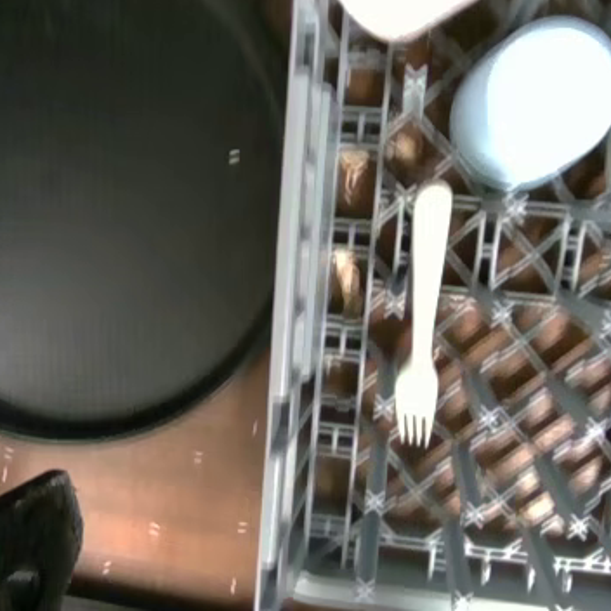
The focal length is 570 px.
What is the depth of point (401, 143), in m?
0.35
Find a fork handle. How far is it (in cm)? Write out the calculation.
Pixel: (436, 195)
Endpoints: (415, 362), (435, 181)
Span in pixels = sqrt((435 - 415)^2 + (362 - 181)^2) = 182 px
True span: about 11.0 cm
Depth = focal length * true span / span in pixels = 570 * 11.0 / 182 = 34.5 cm
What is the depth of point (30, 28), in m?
0.36
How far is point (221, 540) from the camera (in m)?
0.41
